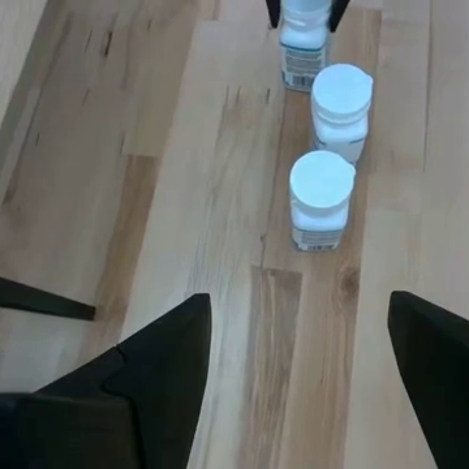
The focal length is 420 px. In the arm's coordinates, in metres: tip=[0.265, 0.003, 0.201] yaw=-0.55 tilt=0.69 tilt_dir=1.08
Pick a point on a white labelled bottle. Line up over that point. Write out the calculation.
White labelled bottle: at (304, 26)
Going straight down, the gripper lands at: (290, 360)
Offset right in the image ≈ 0.015 m
Offset up in the image ≈ 0.232 m
Image right, in the arm's axes = (cos(yaw), sin(yaw)) = (cos(-0.55), sin(-0.55)) = (0.853, -0.523)
Image up, in the arm's axes = (-sin(yaw), cos(yaw)) = (0.523, 0.853)
Move = offset right × image right + offset up × image up = 0.015 × (0.853, -0.523) + 0.232 × (0.523, 0.853) = (0.134, 0.190) m
New position = tip + move = (0.265, 0.003) + (0.134, 0.190) = (0.399, 0.193) m
Distance to move = √(0.134² + 0.190²) = 0.232 m
Lined up already (within 0.02 m)? 0.232 ≥ 0.02, so no
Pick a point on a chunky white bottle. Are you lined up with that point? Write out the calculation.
Chunky white bottle: at (322, 180)
Going straight down, the gripper lands at: (290, 360)
Offset right in the image ≈ 0.020 m
Offset up in the image ≈ 0.099 m
Image right, in the arm's axes = (cos(yaw), sin(yaw)) = (cos(-0.55), sin(-0.55)) = (0.853, -0.523)
Image up, in the arm's axes = (-sin(yaw), cos(yaw)) = (0.523, 0.853)
Move = offset right × image right + offset up × image up = 0.020 × (0.853, -0.523) + 0.099 × (0.523, 0.853) = (0.069, 0.074) m
New position = tip + move = (0.265, 0.003) + (0.069, 0.074) = (0.334, 0.077) m
Distance to move = √(0.069² + 0.074²) = 0.101 m
Lined up (within 0.02 m)? 0.101 ≥ 0.02, so no
